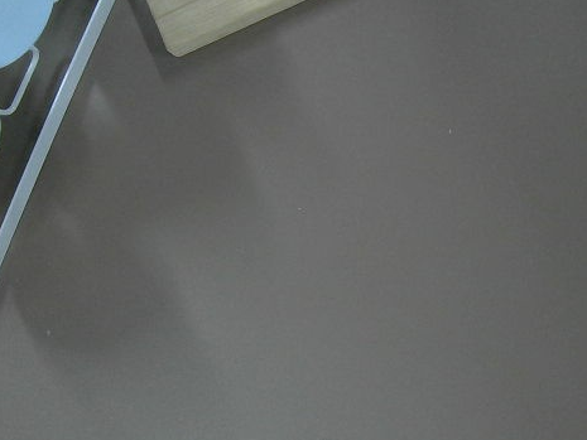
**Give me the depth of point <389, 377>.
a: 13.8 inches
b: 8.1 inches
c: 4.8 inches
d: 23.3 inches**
a: 13.8 inches

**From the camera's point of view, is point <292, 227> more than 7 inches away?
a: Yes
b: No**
a: Yes

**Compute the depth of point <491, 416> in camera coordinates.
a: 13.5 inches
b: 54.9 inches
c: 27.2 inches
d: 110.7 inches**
a: 13.5 inches

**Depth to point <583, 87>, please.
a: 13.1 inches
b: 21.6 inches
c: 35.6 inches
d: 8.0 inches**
a: 13.1 inches

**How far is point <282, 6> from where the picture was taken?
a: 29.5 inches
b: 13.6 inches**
b: 13.6 inches

